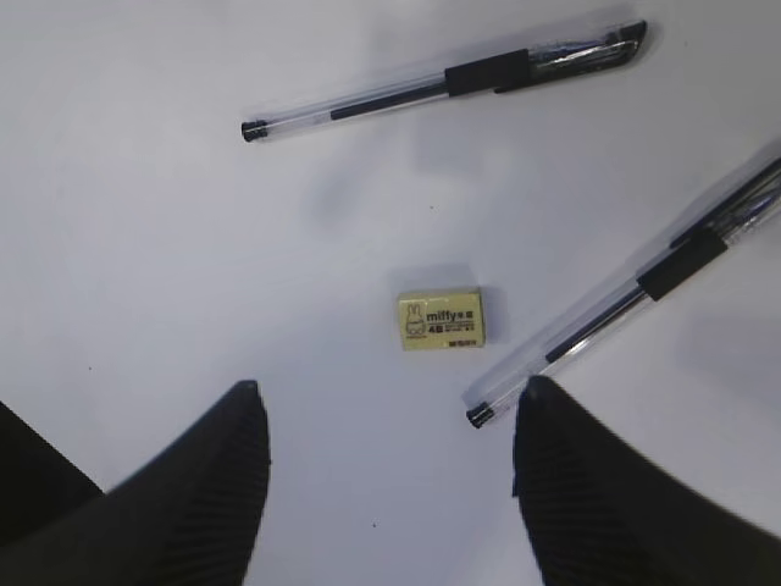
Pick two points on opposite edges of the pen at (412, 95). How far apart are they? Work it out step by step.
Physical span ≈ 15.0 cm
Edges: (244, 136), (642, 40)
Apparent span = √((642 − 244)² + (136 − 40)²) = 409 px
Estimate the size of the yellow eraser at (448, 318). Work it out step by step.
Physical span ≈ 3.2 cm
Edges: (401, 321), (483, 317)
Apparent span = √((483 − 401)² + (321 − 317)²) = 82 px
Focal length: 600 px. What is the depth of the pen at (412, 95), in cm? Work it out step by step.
Distance from the camera = focal length × physical span ÷ apparent span = 600 × 15.0 ÷ 409 = 22.0 cm
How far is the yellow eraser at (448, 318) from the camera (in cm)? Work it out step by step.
Distance from the camera = focal length × physical span ÷ apparent span = 600 × 3.2 ÷ 82 = 23.4 cm
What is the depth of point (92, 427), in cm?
29.1
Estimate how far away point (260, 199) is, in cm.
25.0
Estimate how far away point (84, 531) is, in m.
0.069
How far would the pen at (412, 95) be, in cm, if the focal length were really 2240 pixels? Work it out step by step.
Distance from the camera = focal length × physical span ÷ apparent span = 2240 × 15.0 ÷ 409 = 82.2 cm
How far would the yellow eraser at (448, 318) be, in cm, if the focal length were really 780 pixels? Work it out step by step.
Distance from the camera = focal length × physical span ÷ apparent span = 780 × 3.2 ÷ 82 = 30.4 cm
